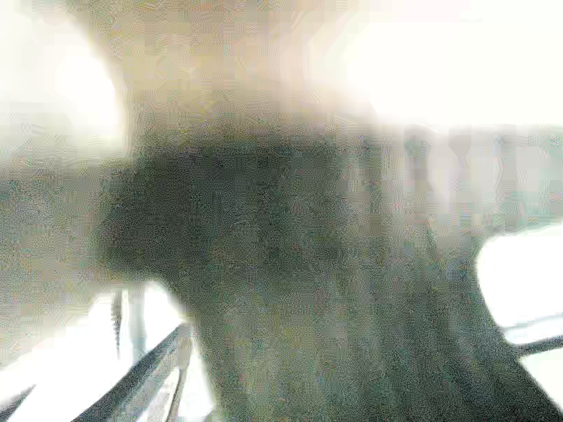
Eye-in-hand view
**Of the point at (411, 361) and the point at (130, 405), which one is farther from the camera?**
Probably the point at (411, 361).

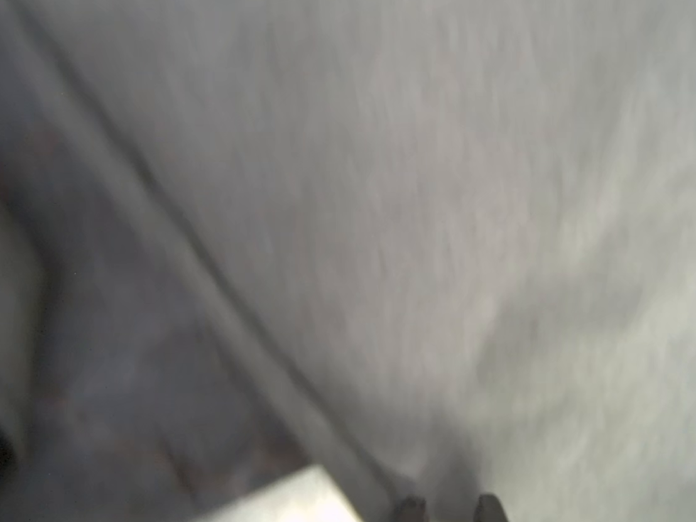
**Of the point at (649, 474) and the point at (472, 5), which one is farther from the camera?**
Probably the point at (649, 474).

